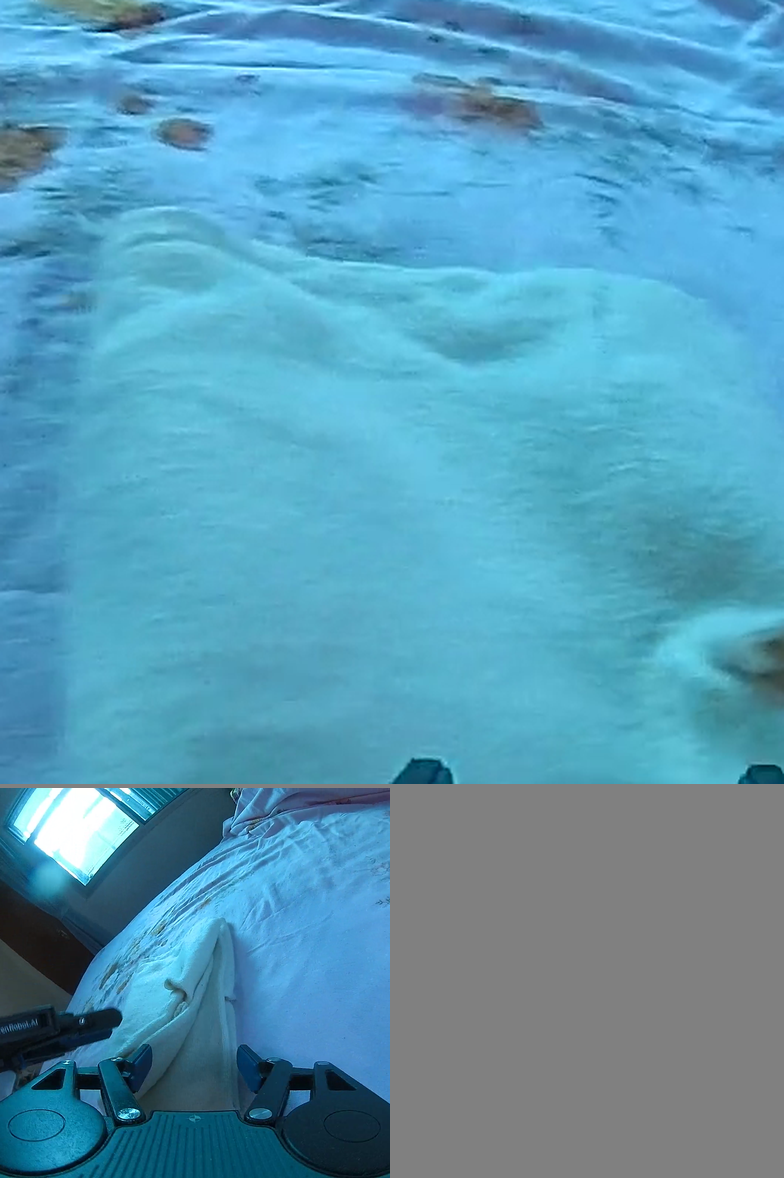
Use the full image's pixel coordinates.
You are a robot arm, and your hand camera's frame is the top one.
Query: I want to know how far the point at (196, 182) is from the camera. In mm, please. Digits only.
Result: 404
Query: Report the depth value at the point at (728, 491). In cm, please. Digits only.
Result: 29.5
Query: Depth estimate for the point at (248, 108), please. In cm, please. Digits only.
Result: 44.8
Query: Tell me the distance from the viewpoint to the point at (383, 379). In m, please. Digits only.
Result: 0.325
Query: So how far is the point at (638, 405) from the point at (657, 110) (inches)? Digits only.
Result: 9.2
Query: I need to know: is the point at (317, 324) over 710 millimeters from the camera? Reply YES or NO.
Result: NO
